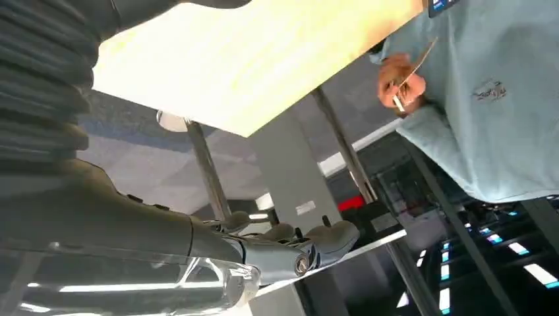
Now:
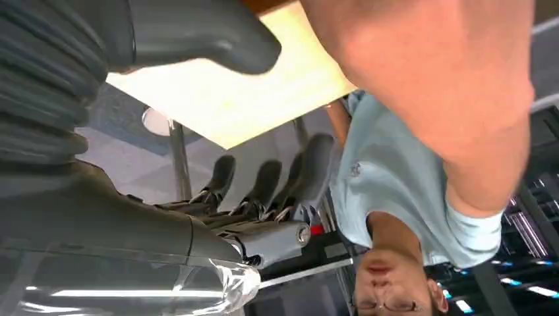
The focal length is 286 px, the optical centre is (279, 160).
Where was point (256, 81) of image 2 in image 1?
[265, 49]
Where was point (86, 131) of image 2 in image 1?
[106, 142]
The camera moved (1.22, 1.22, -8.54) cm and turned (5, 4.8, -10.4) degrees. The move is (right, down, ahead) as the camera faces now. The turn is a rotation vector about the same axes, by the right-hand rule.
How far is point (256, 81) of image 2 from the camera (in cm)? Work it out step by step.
Same point in image 1: (265, 49)
Lens distortion: small
With the camera's turn undone = (265, 49) rotated by (-5, -4.8, 10.4) degrees = (259, 73)
Shift in y = 73 - 81 = -8 px, too small to triangulate
Estimated depth: about 48.0 cm
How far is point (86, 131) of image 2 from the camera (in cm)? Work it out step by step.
Same point in image 1: (106, 142)
Lens distortion: small
With the camera's turn undone = (106, 142) rotated by (-5, -4.8, 10.4) degrees = (77, 132)
Shift in x = 77 - 86 = -9 px, too small to triangulate
Estimated depth: about 160.8 cm
